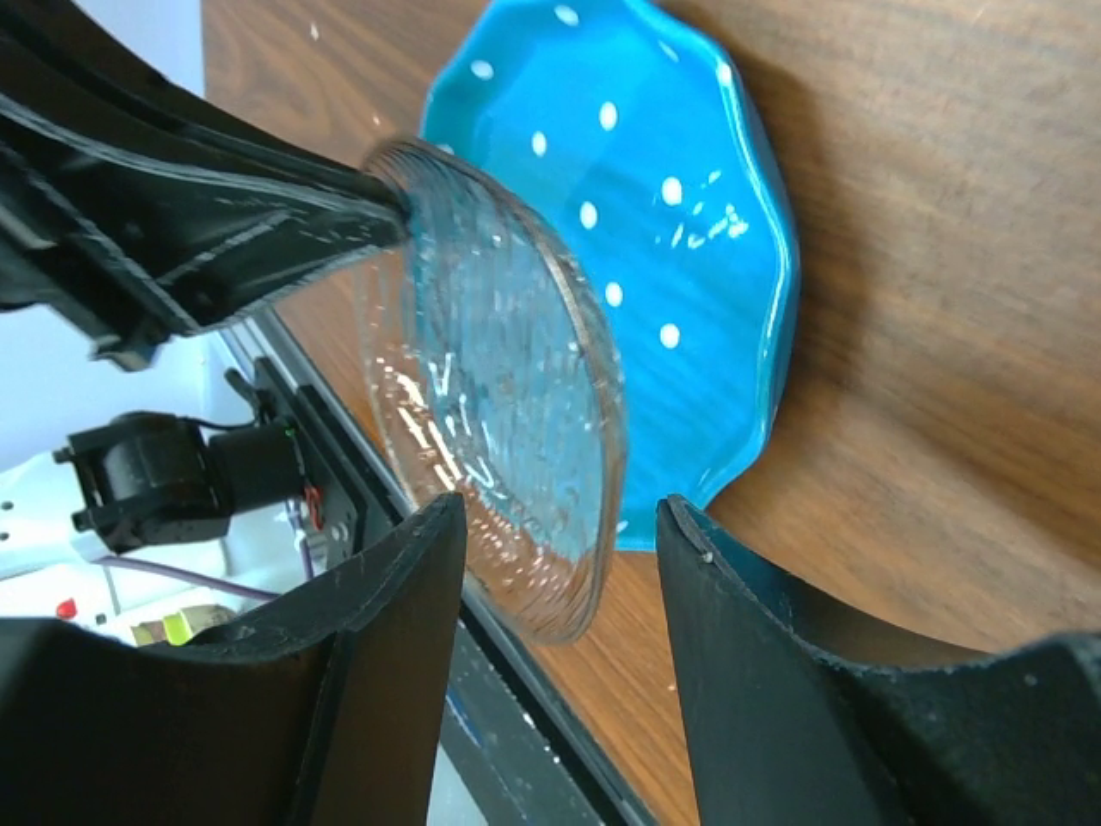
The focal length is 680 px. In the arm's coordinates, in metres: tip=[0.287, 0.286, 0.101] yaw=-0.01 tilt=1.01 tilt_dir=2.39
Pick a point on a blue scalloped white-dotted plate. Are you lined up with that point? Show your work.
Blue scalloped white-dotted plate: at (597, 107)
Where the gripper would land, going straight down: (610, 488)
Offset right in the picture ≈ -0.070 m
Offset up in the picture ≈ 0.098 m
Picture right, in the arm's axes = (cos(yaw), sin(yaw)) = (cos(-0.01), sin(-0.01)) = (1.000, -0.010)
Picture up, in the arm's axes = (-sin(yaw), cos(yaw)) = (0.010, 1.000)
Move = offset right · picture right + offset up · picture up = -0.070 · (1.000, -0.010) + 0.098 · (0.010, 1.000) = (-0.069, 0.099) m
Goal = tip + move = (0.287, 0.286) + (-0.069, 0.099) = (0.218, 0.385) m
Length of the move = √((-0.069)² + 0.099²) = 0.121 m
Lined up (within 0.02 m)? 0.121 ≥ 0.02, so no
